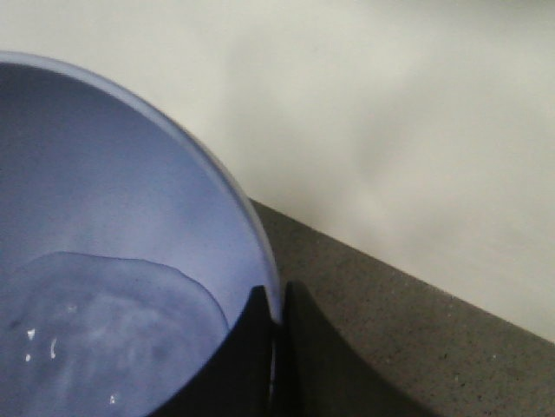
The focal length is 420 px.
- What's the distance to the surface at column 322, row 227 from the camera position?
A: 23.3 cm B: 43.8 cm C: 82.4 cm
- B
- For this image, is the camera closer to the surface at column 127, row 210 or not, when compared with the surface at column 269, row 240?
A: No B: Yes
- B
- Guess how far the surface at column 414, row 295 is from the lens.
A: 4.6 cm B: 9.3 cm C: 37.9 cm D: 18.8 cm
- C
- Report the depth value at the surface at column 363, row 287.
A: 38.6 cm B: 21.7 cm
- A
- Please report the distance between the lens and the surface at column 316, row 216.
A: 43.3 cm B: 27.7 cm
- A
- Where along the depth axis is the surface at column 360, row 243, counting from the camera?
A: 178.5 cm B: 86.8 cm C: 42.2 cm D: 367.1 cm
- C
- What is the distance between the surface at column 360, row 243 and the surface at column 269, row 240, measured point to point?
A: 2.1 cm B: 9.1 cm C: 19.0 cm D: 4.3 cm
- B
